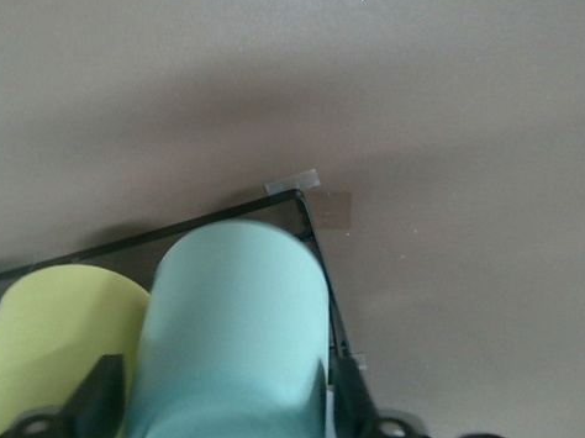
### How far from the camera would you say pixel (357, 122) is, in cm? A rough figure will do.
Somewhere near 26 cm.

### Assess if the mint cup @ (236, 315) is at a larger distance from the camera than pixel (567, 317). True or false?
False

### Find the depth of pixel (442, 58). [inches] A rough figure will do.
I'd estimate 10 in.

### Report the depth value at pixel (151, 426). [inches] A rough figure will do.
5 in, roughly.

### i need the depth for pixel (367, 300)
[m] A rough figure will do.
The camera is 0.30 m from pixel (367, 300).

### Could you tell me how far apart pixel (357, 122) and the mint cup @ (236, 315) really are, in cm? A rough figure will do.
Straight line: 15 cm.

